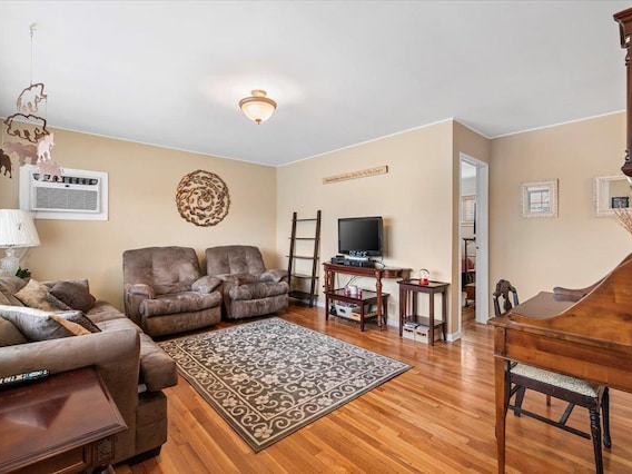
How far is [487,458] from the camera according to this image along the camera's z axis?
1740 mm

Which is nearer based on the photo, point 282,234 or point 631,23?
point 631,23

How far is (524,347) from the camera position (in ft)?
4.84

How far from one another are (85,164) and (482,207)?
5.33 metres

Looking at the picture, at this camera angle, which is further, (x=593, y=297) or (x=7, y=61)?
(x=7, y=61)

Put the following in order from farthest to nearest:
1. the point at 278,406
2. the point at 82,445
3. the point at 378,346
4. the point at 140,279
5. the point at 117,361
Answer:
the point at 140,279 > the point at 378,346 > the point at 278,406 > the point at 117,361 > the point at 82,445

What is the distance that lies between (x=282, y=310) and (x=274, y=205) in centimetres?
228

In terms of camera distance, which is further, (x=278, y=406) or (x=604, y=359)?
(x=278, y=406)

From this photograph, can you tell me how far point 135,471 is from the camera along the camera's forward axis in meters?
1.67

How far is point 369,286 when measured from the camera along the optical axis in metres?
4.56

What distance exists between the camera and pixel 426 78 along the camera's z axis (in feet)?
8.63

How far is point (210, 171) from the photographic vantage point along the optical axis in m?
5.23

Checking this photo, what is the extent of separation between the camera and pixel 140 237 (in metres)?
4.55

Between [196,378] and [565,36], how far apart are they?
3.74 m

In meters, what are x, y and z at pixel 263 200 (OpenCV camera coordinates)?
(-1.01, -0.69, 5.96)

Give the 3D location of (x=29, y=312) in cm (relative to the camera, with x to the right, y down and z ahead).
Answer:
(-144, 38, 157)

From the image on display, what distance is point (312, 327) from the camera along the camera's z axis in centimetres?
409

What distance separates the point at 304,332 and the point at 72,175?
3.56 meters

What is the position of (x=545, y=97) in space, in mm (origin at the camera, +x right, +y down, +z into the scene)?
(2188, -1330, 3001)

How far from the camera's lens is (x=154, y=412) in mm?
1754

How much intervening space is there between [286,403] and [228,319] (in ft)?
7.87

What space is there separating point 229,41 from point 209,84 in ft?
2.23

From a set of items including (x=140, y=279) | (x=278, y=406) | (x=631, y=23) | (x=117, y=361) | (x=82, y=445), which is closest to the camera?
(x=82, y=445)
